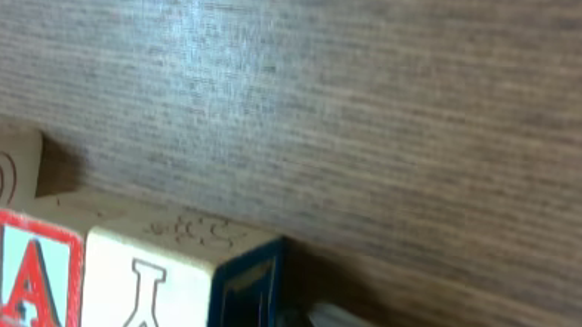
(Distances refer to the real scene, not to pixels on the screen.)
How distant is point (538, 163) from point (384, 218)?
0.100 feet

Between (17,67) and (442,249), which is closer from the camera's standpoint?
(442,249)

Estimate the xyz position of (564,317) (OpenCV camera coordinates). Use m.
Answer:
(0.049, 0.028, 0.089)

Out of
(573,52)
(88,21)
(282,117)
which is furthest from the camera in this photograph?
(88,21)

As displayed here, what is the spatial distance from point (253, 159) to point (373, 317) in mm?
43

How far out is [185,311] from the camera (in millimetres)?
86

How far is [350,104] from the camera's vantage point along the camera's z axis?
0.101 metres

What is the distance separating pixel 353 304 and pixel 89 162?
81 mm

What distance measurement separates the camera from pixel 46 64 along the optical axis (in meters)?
0.136

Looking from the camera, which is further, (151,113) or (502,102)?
(151,113)

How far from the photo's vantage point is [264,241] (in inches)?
4.04

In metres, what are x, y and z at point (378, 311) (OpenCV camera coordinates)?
(0.018, 0.031, 0.103)

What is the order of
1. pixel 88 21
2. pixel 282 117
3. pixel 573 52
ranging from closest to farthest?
1. pixel 573 52
2. pixel 282 117
3. pixel 88 21

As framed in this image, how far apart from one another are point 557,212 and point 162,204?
8.8 centimetres

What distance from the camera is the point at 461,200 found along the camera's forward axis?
9.4 cm

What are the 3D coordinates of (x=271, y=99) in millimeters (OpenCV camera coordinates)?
(-4, -14, 108)

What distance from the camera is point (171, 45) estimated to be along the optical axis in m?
0.118

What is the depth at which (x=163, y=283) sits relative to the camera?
87 millimetres

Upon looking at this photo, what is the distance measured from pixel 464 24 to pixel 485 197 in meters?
0.033

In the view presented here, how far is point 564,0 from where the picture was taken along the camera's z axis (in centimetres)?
8.4

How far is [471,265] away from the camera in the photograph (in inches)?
3.72

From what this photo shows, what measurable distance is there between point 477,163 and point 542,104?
0.015 m

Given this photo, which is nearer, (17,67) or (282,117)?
(282,117)
